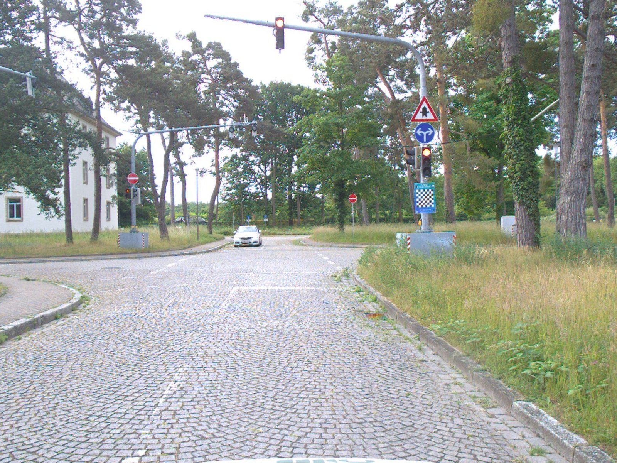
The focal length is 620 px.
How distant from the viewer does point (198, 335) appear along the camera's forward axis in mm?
8378

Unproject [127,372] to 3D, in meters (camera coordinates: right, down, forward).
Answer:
(-1.90, 1.41, 6.52)

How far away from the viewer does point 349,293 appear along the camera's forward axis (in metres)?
14.1

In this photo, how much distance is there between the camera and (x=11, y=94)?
98.7 feet

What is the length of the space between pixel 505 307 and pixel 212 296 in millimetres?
7360

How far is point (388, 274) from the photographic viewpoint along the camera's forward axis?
46.3 feet

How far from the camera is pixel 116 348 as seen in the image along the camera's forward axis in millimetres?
7901

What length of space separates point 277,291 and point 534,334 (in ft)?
26.2

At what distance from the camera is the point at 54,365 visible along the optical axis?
6.99 metres

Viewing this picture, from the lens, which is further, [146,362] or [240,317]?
[240,317]

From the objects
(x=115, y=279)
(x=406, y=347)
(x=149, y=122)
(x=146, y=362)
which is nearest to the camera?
(x=146, y=362)

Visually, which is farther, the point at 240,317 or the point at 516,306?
the point at 240,317

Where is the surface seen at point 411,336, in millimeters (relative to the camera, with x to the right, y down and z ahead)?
(1479, 1434, 8990)

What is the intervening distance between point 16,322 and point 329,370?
581 cm

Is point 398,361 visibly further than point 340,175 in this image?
No

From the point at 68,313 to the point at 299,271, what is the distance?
28.3 feet

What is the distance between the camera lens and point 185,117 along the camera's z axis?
41352 mm

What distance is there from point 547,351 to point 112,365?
14.9 ft

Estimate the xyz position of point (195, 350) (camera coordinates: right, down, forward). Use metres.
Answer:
(-1.36, 1.37, 7.47)

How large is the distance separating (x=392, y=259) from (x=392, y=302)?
138 inches

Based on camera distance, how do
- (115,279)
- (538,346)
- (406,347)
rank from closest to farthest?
(538,346), (406,347), (115,279)

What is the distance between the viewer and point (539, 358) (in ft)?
19.7

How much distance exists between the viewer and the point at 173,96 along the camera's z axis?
125 feet
